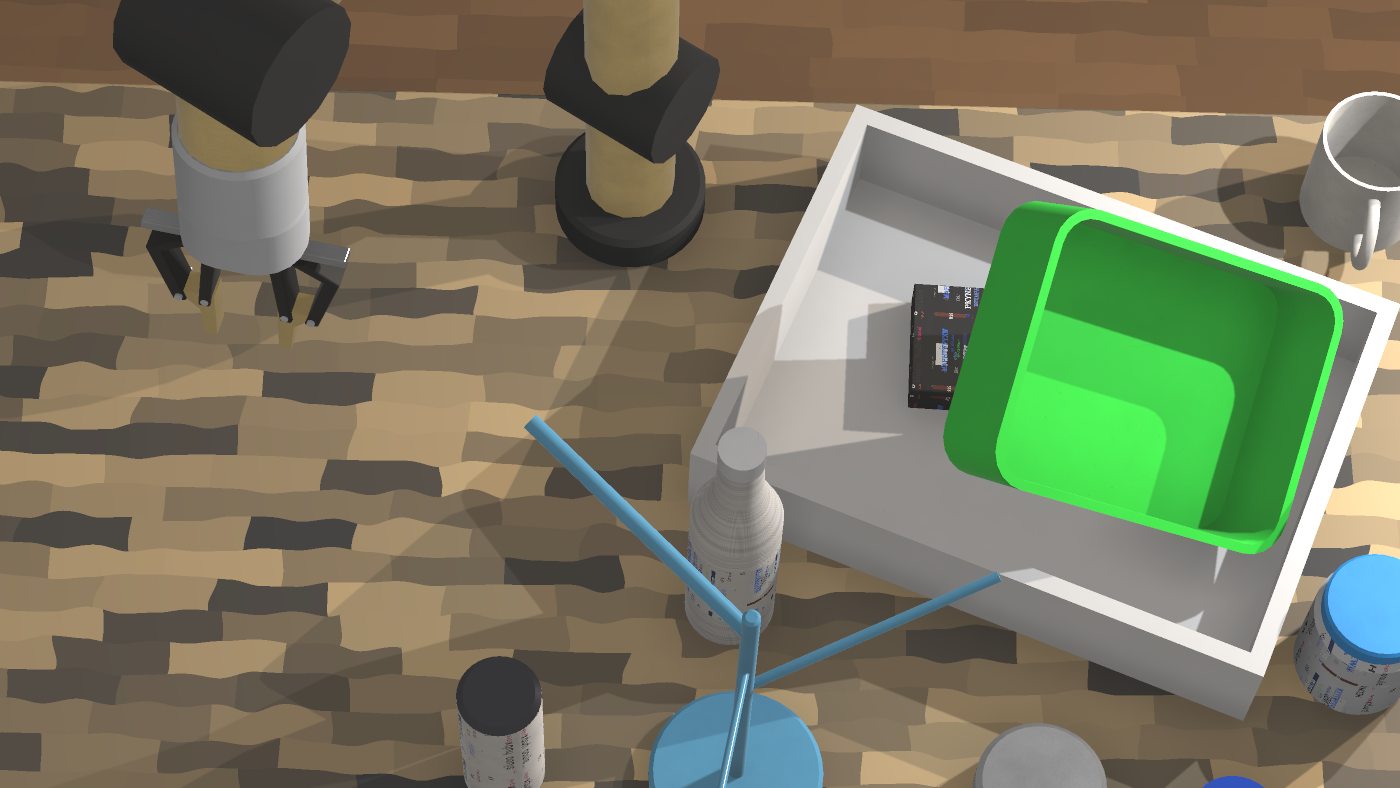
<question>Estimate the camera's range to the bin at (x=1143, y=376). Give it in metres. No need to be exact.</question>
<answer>2.2 m</answer>
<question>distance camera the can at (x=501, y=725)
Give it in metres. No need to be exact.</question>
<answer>2.0 m</answer>
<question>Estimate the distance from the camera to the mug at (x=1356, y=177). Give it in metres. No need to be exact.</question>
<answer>2.3 m</answer>
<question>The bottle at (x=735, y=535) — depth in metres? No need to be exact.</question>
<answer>2.0 m</answer>
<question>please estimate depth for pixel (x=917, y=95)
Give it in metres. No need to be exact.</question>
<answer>3.4 m</answer>
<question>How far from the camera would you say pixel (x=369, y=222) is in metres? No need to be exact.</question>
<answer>2.3 m</answer>
